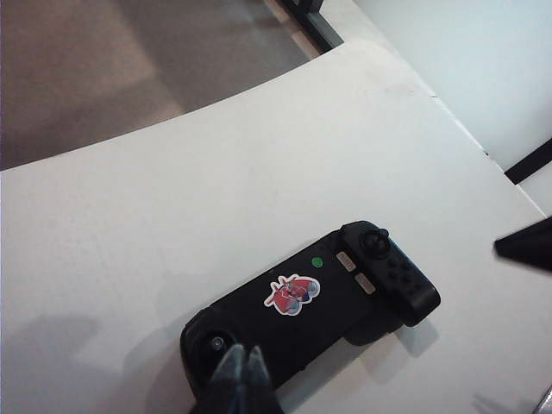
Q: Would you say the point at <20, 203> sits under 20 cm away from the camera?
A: no
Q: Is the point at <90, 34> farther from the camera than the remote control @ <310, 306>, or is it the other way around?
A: The point at <90, 34> sits farther back.
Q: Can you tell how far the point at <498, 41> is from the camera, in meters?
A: About 1.132 m from the camera.
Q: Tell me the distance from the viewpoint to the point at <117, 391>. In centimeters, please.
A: Roughly 28.3 cm.
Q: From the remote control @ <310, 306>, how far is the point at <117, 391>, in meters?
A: The distance is about 0.156 m.
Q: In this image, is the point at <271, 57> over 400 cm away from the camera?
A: no
